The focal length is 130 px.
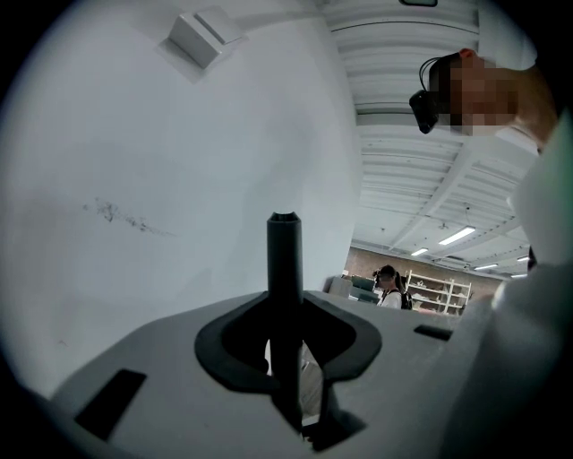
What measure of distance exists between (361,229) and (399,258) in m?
2.872

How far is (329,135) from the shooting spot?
0.525 m

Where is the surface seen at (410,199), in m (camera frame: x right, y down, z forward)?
(2.478, -0.568, 2.126)

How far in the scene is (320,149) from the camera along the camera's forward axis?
1.528ft

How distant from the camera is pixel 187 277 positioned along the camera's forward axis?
0.169 m

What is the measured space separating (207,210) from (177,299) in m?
0.145

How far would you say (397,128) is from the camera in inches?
37.37

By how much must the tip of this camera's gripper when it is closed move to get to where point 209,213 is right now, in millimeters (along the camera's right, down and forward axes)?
(-125, -74, 76)

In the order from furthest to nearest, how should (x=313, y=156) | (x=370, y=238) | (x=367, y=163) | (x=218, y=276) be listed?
1. (x=370, y=238)
2. (x=367, y=163)
3. (x=313, y=156)
4. (x=218, y=276)

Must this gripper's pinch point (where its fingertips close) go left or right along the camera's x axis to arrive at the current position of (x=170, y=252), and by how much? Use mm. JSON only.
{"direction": "left", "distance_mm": 163}

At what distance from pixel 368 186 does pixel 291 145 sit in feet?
8.893

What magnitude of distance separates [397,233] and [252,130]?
5184 millimetres

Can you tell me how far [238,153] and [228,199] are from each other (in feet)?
0.264

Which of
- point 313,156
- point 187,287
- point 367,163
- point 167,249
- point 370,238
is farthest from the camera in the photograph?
point 370,238

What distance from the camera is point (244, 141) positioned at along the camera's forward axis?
0.685 feet

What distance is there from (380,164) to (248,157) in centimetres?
232.9

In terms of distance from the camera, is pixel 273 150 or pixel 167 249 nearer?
pixel 167 249

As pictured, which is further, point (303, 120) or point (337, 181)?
point (337, 181)

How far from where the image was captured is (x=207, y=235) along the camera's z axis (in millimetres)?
189

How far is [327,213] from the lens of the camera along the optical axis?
64.7 centimetres

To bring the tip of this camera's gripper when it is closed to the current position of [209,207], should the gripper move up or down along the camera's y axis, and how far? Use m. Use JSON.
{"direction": "up", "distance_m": 0.084}

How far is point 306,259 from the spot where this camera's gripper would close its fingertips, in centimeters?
43.5

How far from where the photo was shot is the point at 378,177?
2.028m

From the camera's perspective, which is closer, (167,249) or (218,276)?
(167,249)

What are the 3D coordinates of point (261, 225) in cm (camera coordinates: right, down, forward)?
(-5.4, -0.5, 28.6)

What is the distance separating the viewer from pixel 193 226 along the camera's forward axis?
0.170 meters

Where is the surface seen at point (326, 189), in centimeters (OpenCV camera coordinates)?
(17.8, -17.3, 58.5)
